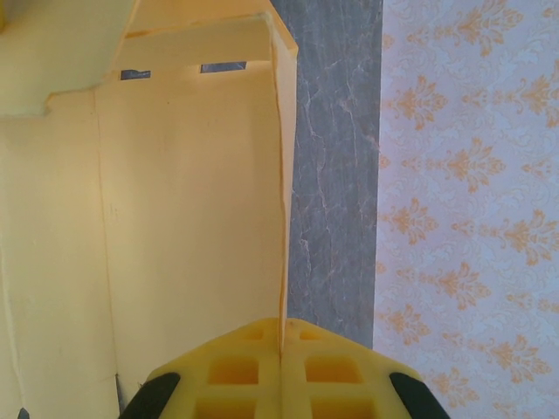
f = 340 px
(1) What is the direct line distance between the surface at (322, 202) and the paper box at (192, 218)?
Solution: 18.7 centimetres
(2) The surface at (421, 274) further away than the surface at (170, 354)?
Solution: yes
(3) Can you tell me which is farther away, the surface at (470, 331) or the surface at (223, 239)?
Solution: the surface at (470, 331)
(4) Quick sanity check: the surface at (486, 202) more than 80 centimetres out from the camera?
Solution: no
(5) Is the surface at (132, 152) more in the foreground than the surface at (322, 202)?
Solution: yes
(6) distance from the surface at (132, 152) to the surface at (421, 274)?
Solution: 38.7 centimetres
(7) depth of the paper box at (192, 218)
Solution: 15.0 centimetres
